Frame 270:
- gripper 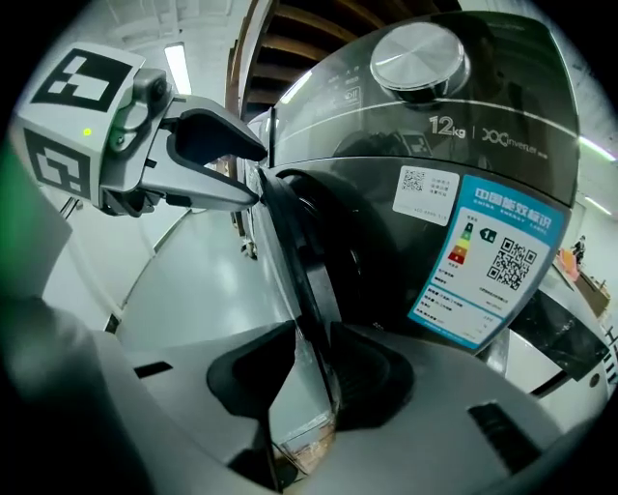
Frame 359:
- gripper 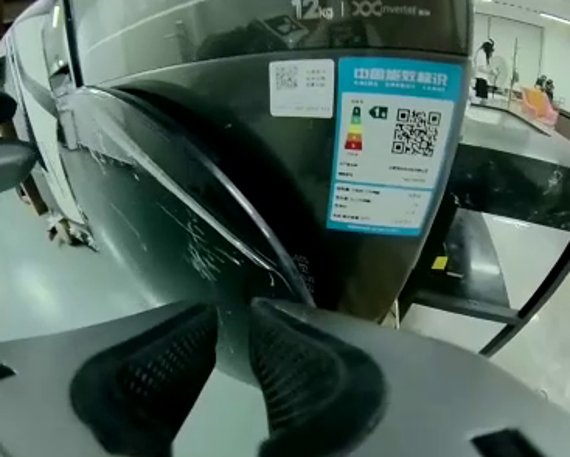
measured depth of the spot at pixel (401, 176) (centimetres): 14
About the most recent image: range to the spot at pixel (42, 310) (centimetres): 74
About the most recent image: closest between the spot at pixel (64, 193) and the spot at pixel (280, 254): spot at pixel (280, 254)
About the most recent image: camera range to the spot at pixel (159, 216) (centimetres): 18
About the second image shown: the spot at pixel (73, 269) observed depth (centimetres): 90
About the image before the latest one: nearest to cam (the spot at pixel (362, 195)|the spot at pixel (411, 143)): spot at pixel (411, 143)
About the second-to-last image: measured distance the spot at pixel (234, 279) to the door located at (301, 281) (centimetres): 130
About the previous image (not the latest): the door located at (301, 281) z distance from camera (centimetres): 11
